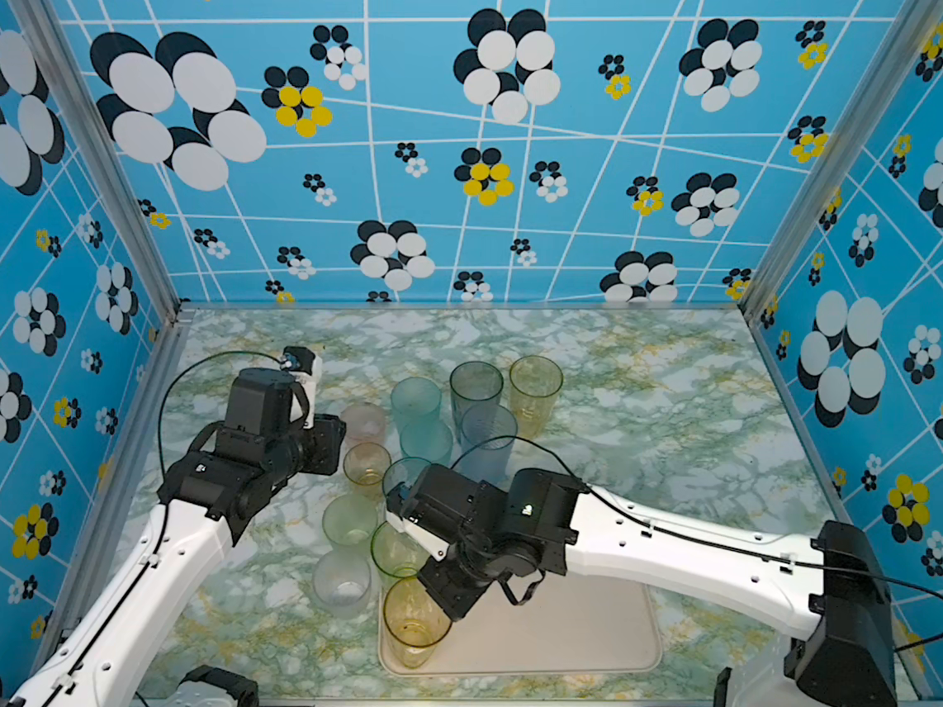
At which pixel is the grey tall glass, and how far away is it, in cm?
(485, 381), 94.7 cm
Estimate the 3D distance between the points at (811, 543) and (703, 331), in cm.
80.8
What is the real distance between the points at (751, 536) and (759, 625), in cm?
49.3
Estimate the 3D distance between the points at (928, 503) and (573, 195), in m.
0.697
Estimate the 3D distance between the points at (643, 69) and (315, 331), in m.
0.720
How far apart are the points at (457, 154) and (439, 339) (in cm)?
34.5
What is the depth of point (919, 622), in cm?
86.8
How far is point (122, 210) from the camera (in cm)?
105.7
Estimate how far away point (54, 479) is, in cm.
90.3
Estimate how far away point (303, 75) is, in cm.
92.1
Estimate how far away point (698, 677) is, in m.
0.802
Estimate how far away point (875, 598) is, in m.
0.470
